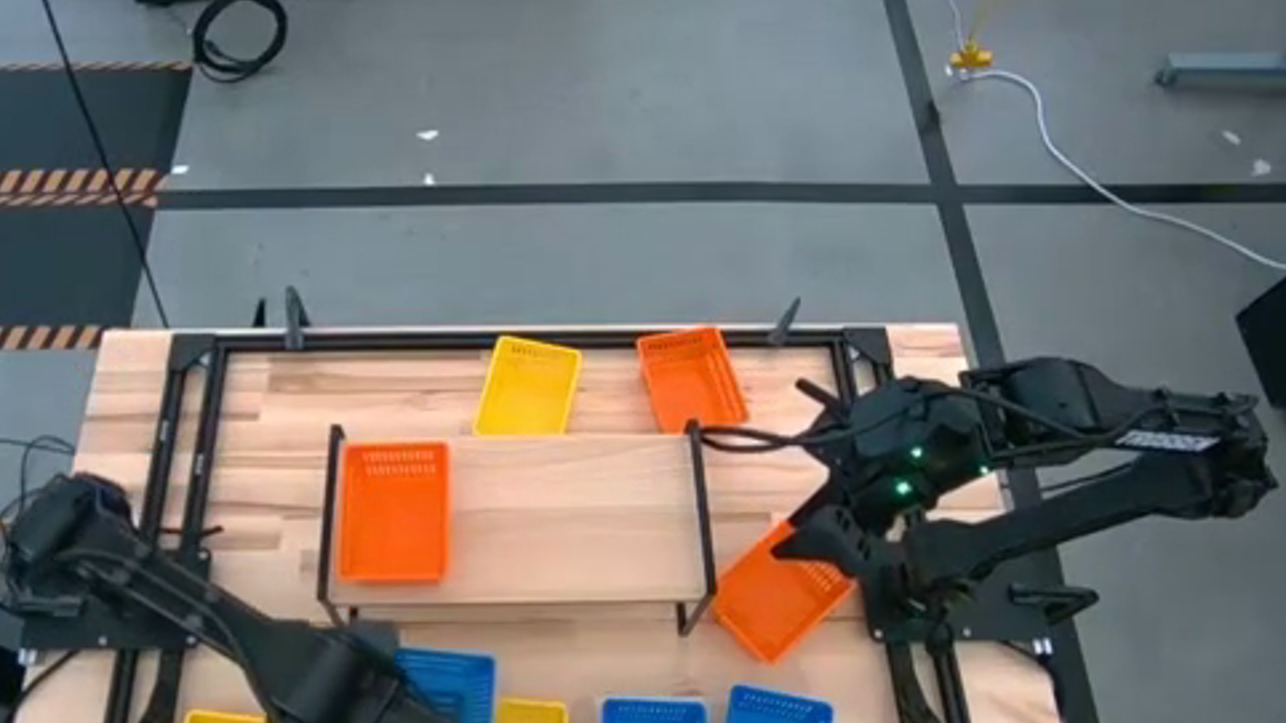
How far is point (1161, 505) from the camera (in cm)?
76.0
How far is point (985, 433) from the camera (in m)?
0.627
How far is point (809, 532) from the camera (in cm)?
68.4
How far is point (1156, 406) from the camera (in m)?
0.648
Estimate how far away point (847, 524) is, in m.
0.687
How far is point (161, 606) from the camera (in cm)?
60.7
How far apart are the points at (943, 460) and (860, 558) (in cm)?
9.9
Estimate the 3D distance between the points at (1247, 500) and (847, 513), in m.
0.350
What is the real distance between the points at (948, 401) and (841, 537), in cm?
13.5
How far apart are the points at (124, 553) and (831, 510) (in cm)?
54.3
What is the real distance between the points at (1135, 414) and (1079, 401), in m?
0.065
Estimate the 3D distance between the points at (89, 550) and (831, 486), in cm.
63.0
